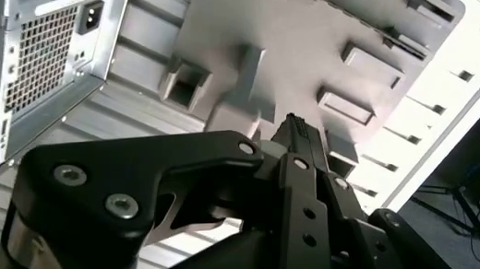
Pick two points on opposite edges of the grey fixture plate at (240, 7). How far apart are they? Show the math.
Actual size ≈ 22.0 cm
Edges: (185, 16), (433, 52)
Apparent size = √((433 − 185)² + (52 − 16)²) = 251 px
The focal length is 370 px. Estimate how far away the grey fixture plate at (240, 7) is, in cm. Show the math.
Depth = focal length × actual size / apparent size = 370 × 22.0 / 251 = 32.4 cm
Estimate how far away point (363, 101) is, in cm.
36.0
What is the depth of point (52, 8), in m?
0.202
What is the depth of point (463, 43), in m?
0.335
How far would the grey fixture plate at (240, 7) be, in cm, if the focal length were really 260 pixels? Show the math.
Depth = focal length × actual size / apparent size = 260 × 22.0 / 251 = 22.8 cm
